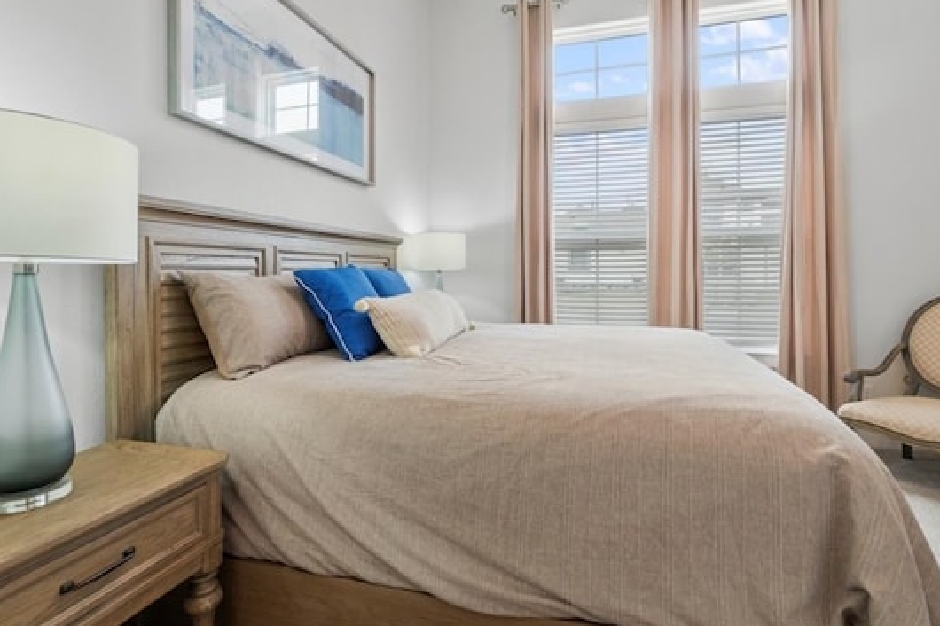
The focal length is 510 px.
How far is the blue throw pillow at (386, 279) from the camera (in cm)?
245.5
